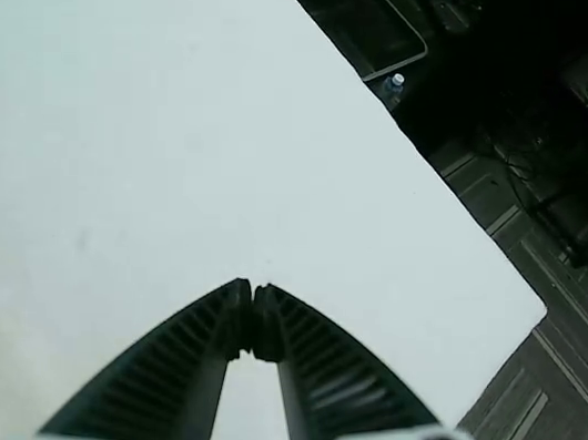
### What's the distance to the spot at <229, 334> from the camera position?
I'd say 11.9 centimeters.

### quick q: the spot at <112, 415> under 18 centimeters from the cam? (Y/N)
Y

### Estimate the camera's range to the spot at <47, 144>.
Somewhere near 34.3 centimeters.

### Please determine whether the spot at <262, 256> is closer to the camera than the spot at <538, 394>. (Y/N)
Y

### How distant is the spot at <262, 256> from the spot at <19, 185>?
Somewhere around 16.8 centimeters.

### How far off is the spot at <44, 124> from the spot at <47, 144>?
That's roughly 1.7 centimeters.

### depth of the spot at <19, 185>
That's 32.1 centimeters.

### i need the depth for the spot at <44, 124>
Roughly 34.9 centimeters from the viewpoint.

